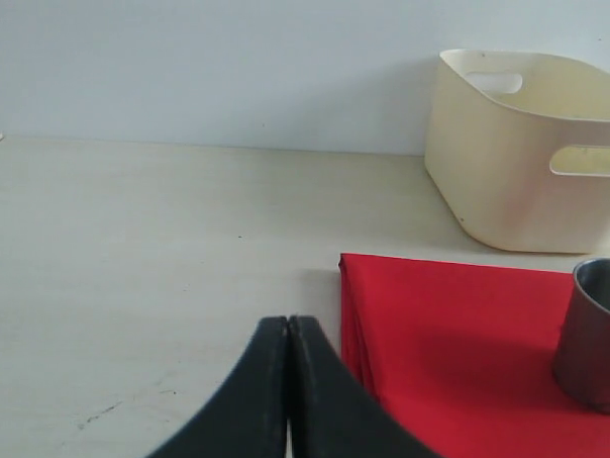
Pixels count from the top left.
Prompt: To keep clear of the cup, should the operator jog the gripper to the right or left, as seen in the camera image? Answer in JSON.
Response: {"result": "left"}

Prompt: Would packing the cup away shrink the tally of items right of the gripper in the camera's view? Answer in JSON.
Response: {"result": "yes"}

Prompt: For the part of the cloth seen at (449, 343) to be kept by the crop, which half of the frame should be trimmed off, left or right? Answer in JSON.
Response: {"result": "left"}

